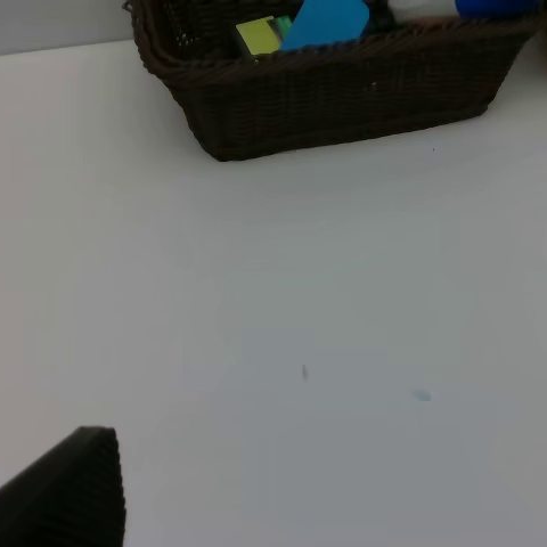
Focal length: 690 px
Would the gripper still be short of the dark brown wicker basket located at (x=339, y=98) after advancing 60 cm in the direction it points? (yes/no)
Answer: no
